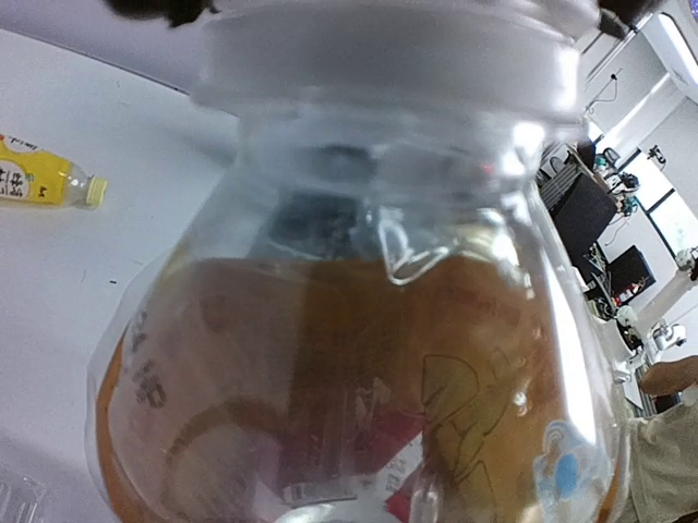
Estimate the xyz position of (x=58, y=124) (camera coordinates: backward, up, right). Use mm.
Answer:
(-375, 174, -372)

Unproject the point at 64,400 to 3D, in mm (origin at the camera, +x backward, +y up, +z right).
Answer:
(-230, -118, -223)

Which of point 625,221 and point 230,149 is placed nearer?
point 230,149

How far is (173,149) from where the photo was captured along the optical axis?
1.512 ft

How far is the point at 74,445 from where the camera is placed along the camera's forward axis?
214 mm

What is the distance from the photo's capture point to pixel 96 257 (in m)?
0.32

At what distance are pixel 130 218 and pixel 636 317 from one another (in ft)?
3.26

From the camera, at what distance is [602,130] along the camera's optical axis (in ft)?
9.75

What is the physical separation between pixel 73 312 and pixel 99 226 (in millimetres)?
104

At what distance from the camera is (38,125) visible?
0.36m

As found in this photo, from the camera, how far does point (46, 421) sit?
0.692 feet

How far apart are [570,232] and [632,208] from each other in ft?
8.03

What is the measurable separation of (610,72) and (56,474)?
13.442 ft

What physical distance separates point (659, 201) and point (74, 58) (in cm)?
440.1

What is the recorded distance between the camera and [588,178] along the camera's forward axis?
1.37 meters

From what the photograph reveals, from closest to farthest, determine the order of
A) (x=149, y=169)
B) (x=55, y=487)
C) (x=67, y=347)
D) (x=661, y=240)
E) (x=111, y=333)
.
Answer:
(x=55, y=487)
(x=67, y=347)
(x=111, y=333)
(x=149, y=169)
(x=661, y=240)

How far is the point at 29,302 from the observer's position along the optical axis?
0.833ft

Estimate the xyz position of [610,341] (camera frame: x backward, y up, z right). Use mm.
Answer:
(-686, -200, 630)

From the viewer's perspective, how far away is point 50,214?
311 millimetres

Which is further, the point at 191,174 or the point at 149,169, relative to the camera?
the point at 191,174

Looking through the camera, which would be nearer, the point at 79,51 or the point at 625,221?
the point at 79,51

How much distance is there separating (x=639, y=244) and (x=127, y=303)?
4.22 m

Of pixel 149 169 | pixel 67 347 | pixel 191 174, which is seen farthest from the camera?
pixel 191 174
